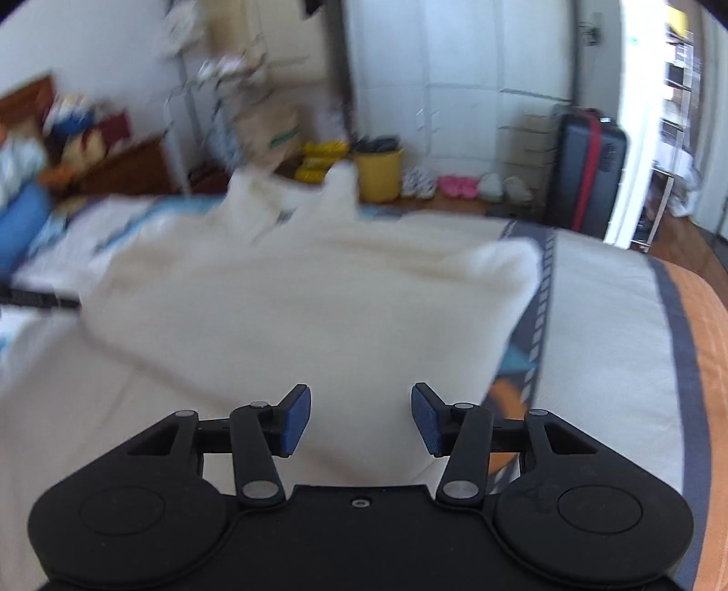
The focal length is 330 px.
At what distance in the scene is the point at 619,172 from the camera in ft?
2.132

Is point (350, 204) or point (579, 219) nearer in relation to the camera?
point (350, 204)

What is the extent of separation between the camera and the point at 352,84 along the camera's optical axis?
1.388 meters

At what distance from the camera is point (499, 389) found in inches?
7.94

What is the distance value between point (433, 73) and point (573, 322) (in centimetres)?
153.0

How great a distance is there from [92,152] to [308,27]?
1219 millimetres

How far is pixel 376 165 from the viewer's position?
1.317 m

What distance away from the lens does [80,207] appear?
74.1 cm

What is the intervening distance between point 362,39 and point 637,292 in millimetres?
1620

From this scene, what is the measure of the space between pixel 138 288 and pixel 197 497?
0.997 feet

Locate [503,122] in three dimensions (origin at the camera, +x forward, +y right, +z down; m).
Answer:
(1.322, 0.687, -0.929)

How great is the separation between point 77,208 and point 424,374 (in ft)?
3.674

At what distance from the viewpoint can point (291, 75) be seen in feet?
4.936

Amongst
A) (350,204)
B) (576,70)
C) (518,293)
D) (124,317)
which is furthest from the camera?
(576,70)

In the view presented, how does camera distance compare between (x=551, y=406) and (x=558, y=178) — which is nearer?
(x=551, y=406)

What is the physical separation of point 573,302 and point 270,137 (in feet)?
5.014

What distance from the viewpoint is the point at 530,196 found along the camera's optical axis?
4.378 feet

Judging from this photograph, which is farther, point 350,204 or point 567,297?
point 350,204

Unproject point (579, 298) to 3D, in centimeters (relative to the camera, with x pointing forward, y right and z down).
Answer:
(25.7, 19.7, -1.7)

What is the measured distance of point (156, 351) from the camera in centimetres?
22.2

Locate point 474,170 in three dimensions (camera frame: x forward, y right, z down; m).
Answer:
(1.533, 0.582, -0.737)

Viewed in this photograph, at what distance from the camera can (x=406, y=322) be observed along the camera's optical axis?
0.213 metres

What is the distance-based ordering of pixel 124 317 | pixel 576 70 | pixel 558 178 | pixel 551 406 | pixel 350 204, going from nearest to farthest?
pixel 551 406 → pixel 124 317 → pixel 350 204 → pixel 558 178 → pixel 576 70
